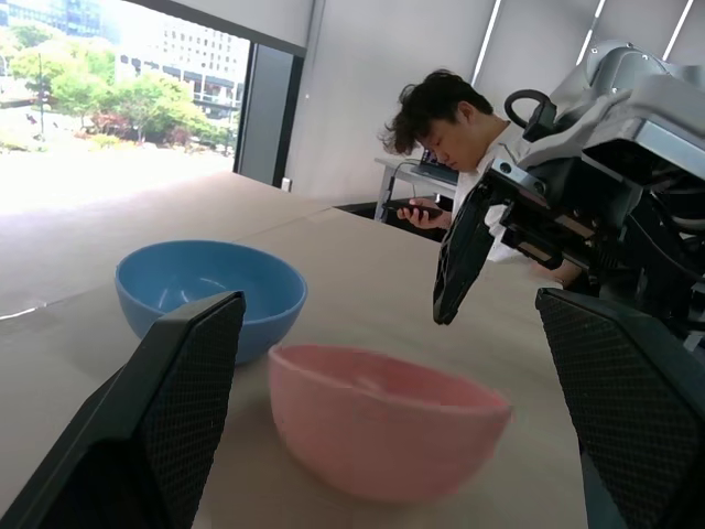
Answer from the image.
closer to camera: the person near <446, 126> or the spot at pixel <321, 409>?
The spot at pixel <321, 409>.
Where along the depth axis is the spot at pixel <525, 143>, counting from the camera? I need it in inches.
About 9.6 in.
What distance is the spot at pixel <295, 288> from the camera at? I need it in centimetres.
About 32.7 cm.
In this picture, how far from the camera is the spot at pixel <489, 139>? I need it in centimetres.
About 94.2 cm.
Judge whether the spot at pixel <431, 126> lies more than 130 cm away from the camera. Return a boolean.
False
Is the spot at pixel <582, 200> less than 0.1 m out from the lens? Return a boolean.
False
